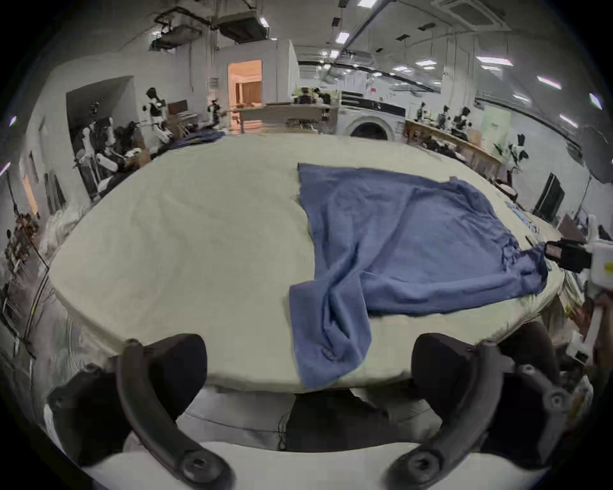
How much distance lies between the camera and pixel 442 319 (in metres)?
0.168

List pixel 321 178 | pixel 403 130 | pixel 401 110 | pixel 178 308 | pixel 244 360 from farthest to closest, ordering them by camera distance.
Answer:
pixel 403 130
pixel 401 110
pixel 321 178
pixel 178 308
pixel 244 360

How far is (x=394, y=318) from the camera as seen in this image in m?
0.171

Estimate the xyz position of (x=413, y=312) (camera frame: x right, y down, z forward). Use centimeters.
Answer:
(11.9, 7.5, 17.3)

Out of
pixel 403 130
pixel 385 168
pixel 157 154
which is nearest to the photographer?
pixel 385 168

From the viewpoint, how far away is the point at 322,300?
17.0cm

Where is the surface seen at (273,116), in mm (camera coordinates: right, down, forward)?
(-289, -1122, 1303)

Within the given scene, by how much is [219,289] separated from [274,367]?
10.6cm

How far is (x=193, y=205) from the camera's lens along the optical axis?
0.317m

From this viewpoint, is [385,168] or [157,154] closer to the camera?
[385,168]

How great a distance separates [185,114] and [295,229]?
599.2 cm

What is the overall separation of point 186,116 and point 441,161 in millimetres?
5239

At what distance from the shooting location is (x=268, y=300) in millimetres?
187

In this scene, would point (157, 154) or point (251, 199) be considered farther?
point (157, 154)

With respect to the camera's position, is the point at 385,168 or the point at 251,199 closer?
the point at 251,199

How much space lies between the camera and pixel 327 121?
145.5 centimetres

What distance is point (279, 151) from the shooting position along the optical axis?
59.0 cm

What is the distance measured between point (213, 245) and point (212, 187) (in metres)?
0.204

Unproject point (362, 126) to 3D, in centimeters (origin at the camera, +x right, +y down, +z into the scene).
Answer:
(46.6, -100.3, 127.8)

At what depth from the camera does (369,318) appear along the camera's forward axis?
17.1 cm

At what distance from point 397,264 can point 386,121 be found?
1.554 meters

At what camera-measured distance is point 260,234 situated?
262mm

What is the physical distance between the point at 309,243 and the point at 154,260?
9.35 inches
